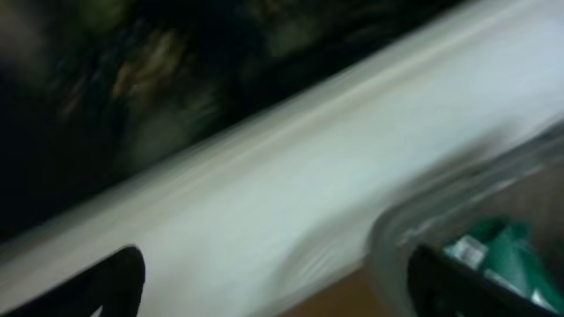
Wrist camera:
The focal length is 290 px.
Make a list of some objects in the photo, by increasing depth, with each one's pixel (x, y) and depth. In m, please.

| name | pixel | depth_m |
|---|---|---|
| green plastic package | [500, 249] | 0.357 |
| clear plastic bin | [525, 183] | 0.369 |

